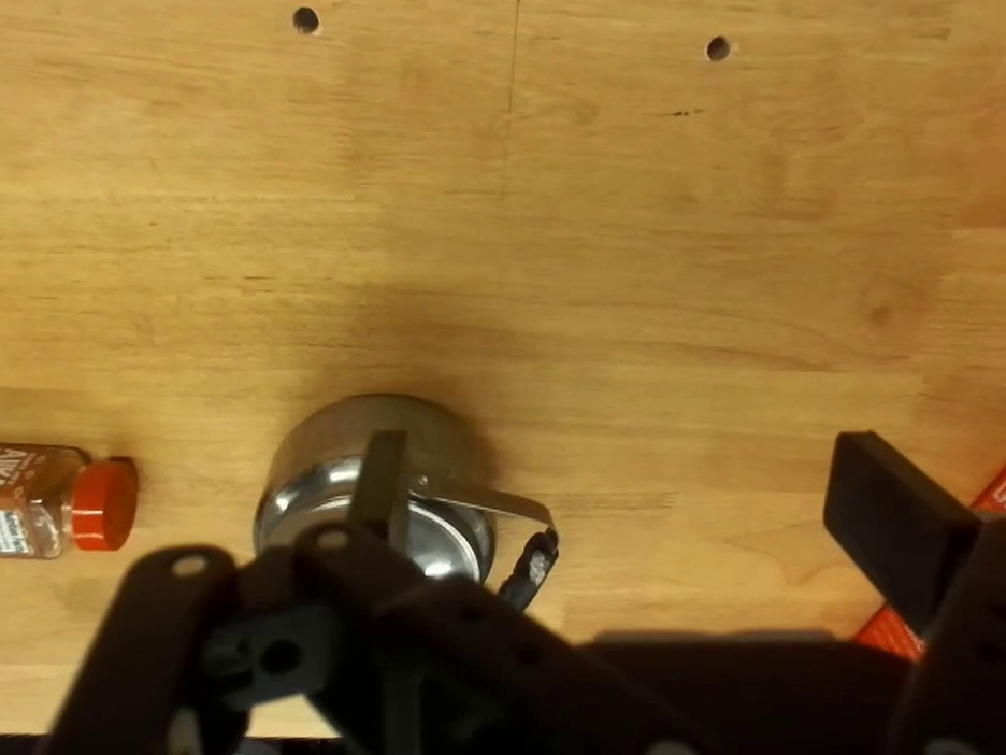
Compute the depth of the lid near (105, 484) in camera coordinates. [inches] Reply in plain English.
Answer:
The camera sees the lid near (105, 484) at a depth of 14.9 in.
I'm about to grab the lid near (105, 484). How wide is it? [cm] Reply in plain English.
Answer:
A grasp on the lid near (105, 484) requires a jaw opening of about 3.2 cm.
